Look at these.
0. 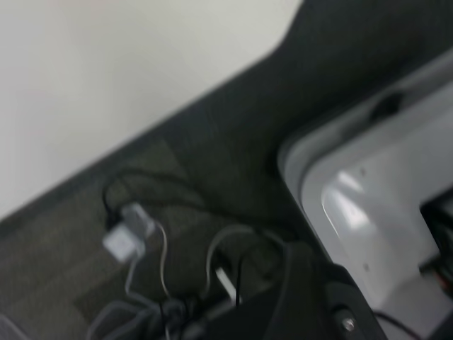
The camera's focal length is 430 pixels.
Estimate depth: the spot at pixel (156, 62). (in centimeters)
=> 45 cm
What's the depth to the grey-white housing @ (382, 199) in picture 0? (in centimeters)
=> 79 cm
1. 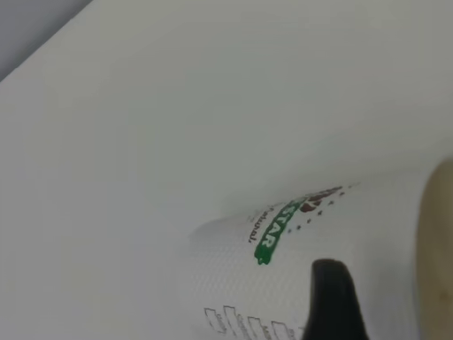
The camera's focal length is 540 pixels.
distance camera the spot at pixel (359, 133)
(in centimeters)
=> 31 cm
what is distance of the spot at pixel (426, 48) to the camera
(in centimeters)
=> 29 cm
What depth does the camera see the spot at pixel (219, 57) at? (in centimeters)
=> 38 cm
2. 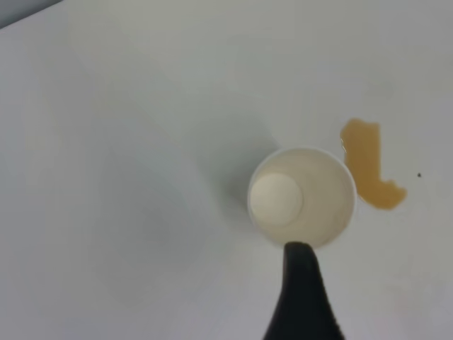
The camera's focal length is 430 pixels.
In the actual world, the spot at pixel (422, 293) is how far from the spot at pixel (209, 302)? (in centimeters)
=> 25 cm
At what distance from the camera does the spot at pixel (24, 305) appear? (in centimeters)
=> 50 cm
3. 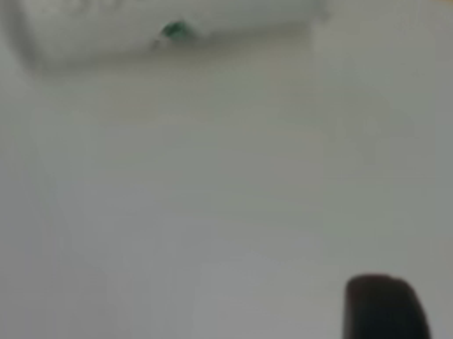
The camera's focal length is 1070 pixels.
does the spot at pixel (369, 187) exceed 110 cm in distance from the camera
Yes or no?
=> no
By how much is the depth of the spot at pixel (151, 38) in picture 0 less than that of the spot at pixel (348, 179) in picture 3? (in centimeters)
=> 8 cm
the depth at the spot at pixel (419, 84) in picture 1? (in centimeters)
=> 29 cm
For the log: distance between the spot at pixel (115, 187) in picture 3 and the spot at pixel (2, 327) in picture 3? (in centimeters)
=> 8 cm
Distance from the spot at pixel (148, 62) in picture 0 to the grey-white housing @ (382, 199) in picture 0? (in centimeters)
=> 52 cm
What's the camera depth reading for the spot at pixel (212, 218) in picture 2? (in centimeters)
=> 52 cm
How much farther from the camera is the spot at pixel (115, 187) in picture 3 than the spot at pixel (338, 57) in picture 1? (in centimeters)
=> 19 cm
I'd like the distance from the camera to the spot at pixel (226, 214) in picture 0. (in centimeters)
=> 150 cm
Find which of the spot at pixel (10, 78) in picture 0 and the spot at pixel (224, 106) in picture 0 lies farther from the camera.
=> the spot at pixel (224, 106) in picture 0
